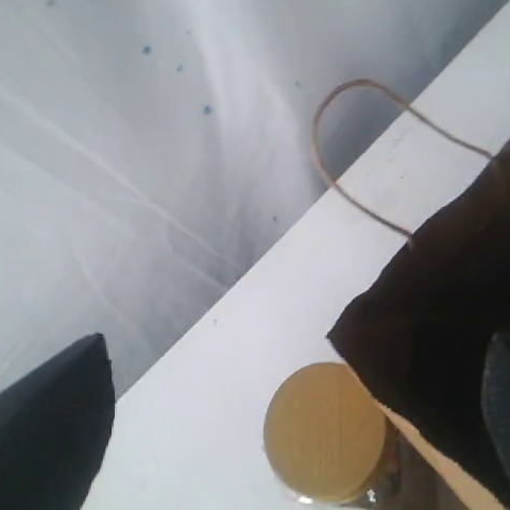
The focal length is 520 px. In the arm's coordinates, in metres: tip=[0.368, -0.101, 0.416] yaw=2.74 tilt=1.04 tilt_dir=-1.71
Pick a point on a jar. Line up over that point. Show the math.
Jar: at (332, 448)
Going straight down, the gripper lands: below the picture
Offset right in the picture: about -0.084 m
Offset up in the picture: about 0.049 m
Picture right, in the arm's axes = (cos(yaw), sin(yaw)) = (cos(2.74), sin(2.74)) = (-0.920, 0.391)
Picture up, in the arm's axes = (-sin(yaw), cos(yaw)) = (-0.391, -0.920)
Move = offset right * picture right + offset up * picture up = -0.084 * (-0.920, 0.391) + 0.049 * (-0.391, -0.920) = (0.058, -0.078) m
New position = tip + move = (0.368, -0.101) + (0.058, -0.078) = (0.426, -0.179) m
Distance to move = sqrt(0.058^2 + (-0.078)^2) = 0.097 m
Lined up before the move (within 0.02 m)? 0.097 >= 0.02, so no
